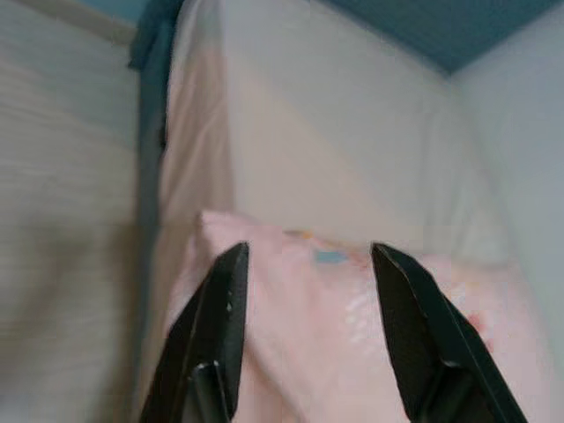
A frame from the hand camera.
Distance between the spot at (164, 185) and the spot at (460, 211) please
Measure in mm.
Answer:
~635 millimetres
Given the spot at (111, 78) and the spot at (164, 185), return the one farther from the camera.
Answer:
The spot at (111, 78)
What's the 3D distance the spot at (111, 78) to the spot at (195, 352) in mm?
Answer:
~1018 millimetres
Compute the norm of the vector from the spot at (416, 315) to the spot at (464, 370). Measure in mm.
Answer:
~15 millimetres
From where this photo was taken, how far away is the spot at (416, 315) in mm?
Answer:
~81 millimetres
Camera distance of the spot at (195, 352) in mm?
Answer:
~70 millimetres
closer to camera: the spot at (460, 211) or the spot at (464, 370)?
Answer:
The spot at (464, 370)
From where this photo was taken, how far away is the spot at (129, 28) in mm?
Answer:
~938 millimetres
